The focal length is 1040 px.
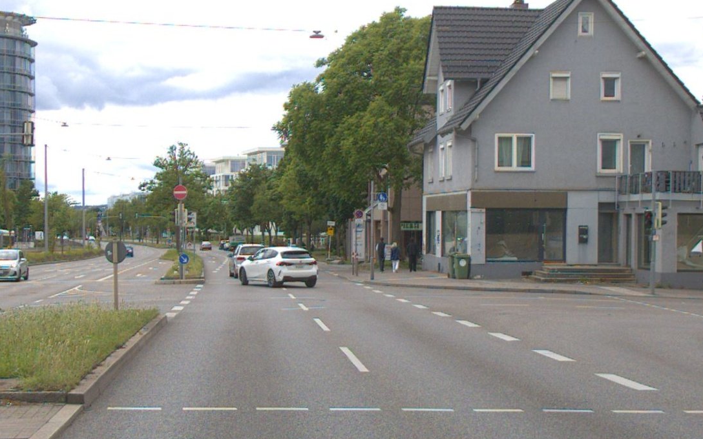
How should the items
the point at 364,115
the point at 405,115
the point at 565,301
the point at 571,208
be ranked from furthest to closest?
the point at 405,115, the point at 364,115, the point at 571,208, the point at 565,301

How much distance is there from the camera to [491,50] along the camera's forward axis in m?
48.3

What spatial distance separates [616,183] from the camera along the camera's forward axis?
45.0 meters

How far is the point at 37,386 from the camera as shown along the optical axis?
9642 mm

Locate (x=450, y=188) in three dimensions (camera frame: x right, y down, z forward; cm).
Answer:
(455, -136, 4887)

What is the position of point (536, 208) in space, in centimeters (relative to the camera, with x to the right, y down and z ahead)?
(777, -43, 4473)

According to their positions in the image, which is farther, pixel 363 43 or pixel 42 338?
pixel 363 43

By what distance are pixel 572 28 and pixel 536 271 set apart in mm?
9863

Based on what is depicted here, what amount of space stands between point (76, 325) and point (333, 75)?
4913cm

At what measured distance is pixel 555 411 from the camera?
1007 cm

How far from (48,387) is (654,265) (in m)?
31.5

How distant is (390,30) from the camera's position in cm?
6266

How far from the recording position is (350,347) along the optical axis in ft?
52.0

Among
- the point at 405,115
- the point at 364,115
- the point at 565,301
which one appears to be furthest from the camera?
the point at 405,115

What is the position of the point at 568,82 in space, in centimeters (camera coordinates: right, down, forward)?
(910, -550, 4485)

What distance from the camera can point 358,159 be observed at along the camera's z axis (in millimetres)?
58585

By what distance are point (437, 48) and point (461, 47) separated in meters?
2.79

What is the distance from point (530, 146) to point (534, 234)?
551 centimetres

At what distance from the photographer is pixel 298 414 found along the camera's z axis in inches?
377

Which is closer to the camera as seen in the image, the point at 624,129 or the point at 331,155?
the point at 624,129

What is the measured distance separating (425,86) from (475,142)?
8213mm

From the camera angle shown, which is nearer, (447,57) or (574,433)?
(574,433)

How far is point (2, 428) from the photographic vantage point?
821cm
